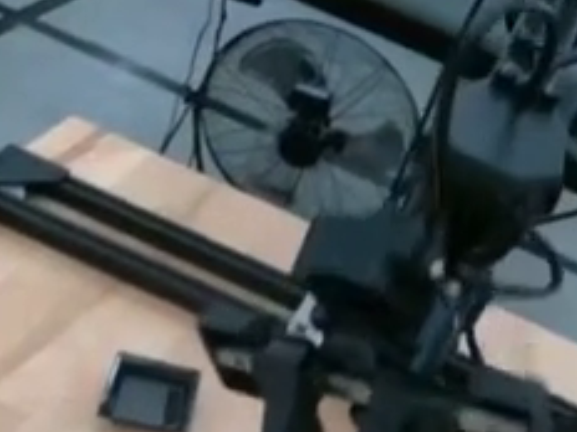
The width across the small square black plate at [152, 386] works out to 6 cm.
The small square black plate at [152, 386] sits 58 cm from the camera.
